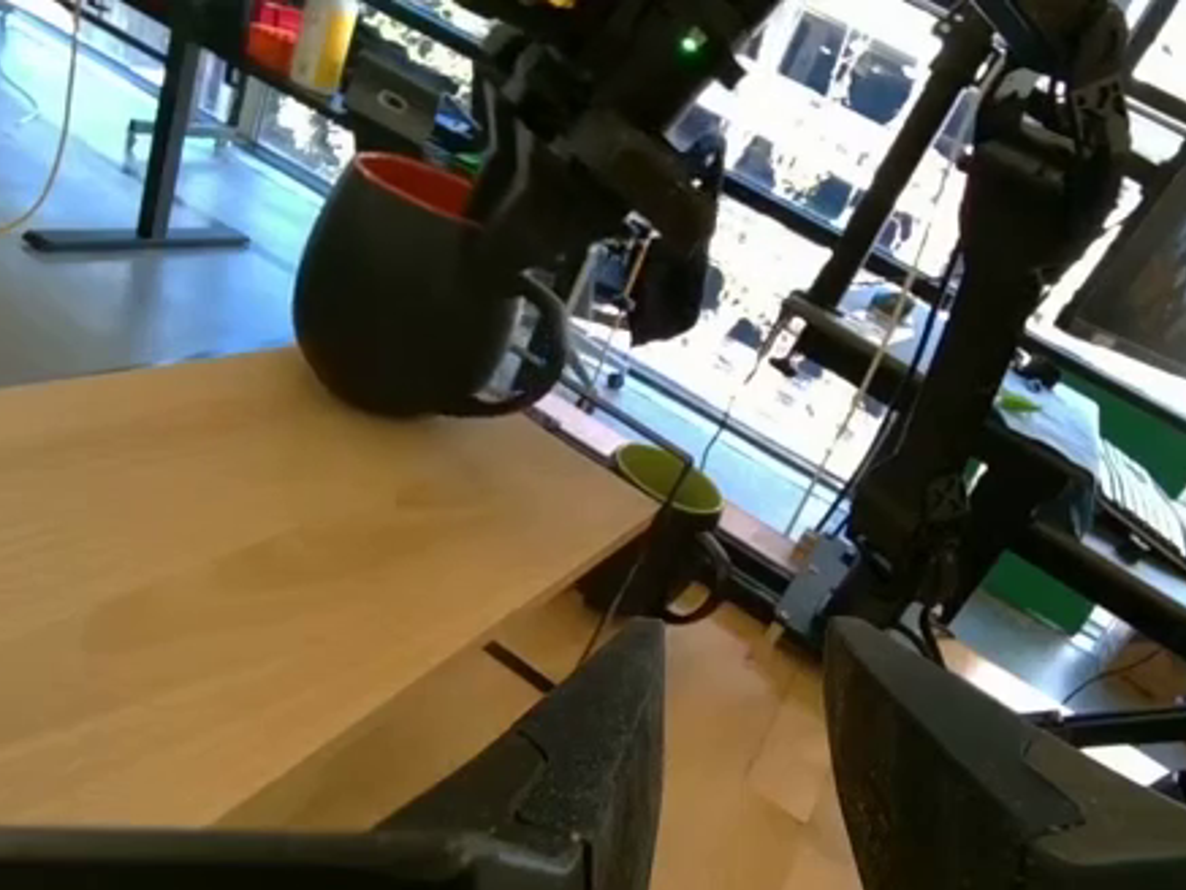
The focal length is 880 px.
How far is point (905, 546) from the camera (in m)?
0.66
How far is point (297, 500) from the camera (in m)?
0.34
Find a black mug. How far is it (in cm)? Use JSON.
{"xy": [408, 299], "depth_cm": 39.1}
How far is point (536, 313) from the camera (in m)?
0.43
